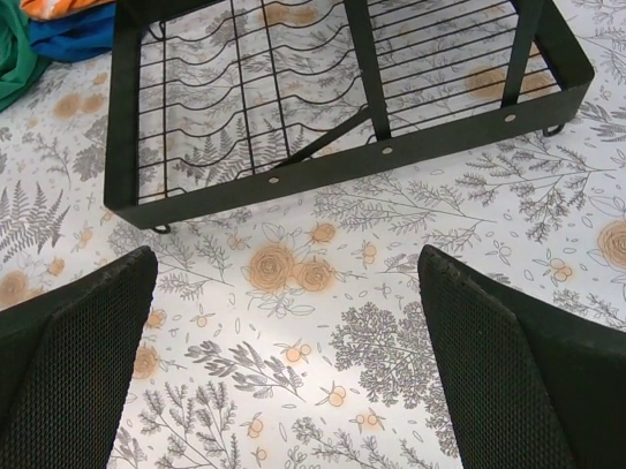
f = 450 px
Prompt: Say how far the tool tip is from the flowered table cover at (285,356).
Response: 244 mm

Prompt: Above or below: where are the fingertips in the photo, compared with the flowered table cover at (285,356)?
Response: above

